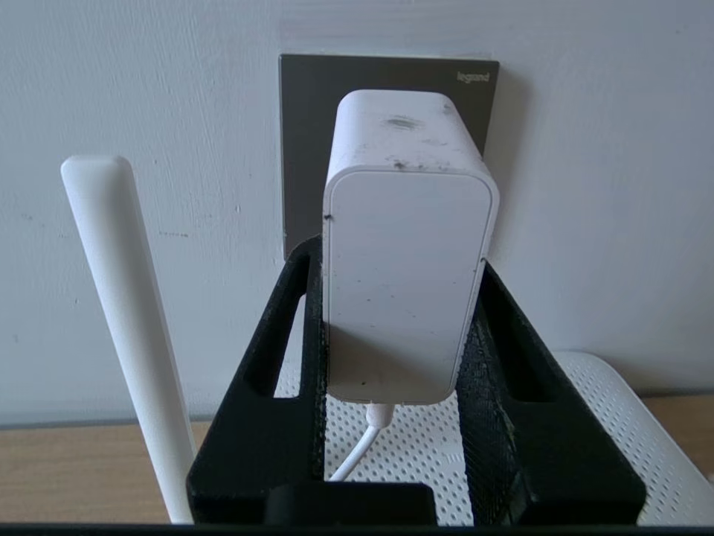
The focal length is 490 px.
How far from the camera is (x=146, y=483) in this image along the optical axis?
238 mm

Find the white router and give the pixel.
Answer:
(610, 417)

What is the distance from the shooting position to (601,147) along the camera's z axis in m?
0.232

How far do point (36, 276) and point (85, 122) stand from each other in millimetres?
84

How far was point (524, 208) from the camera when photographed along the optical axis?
0.244 m

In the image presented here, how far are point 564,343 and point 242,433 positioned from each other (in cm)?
26.3

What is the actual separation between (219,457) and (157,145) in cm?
17.1

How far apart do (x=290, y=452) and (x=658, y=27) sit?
0.770ft

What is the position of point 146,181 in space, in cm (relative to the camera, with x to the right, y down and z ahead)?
(-9.4, -3.8, 21.2)

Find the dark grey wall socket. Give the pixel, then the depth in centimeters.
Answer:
(313, 148), 20.4 centimeters

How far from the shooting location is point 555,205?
245 millimetres

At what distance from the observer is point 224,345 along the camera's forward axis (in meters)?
0.263

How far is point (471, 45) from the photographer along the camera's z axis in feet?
0.659

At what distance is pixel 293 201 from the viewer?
0.704 feet

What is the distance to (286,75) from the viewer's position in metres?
0.188

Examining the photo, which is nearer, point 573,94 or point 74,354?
point 573,94

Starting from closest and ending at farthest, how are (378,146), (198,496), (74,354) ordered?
(198,496), (378,146), (74,354)

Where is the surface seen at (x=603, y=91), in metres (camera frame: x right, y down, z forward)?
(0.110, -0.079, 0.218)

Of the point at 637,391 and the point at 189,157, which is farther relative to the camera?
the point at 637,391
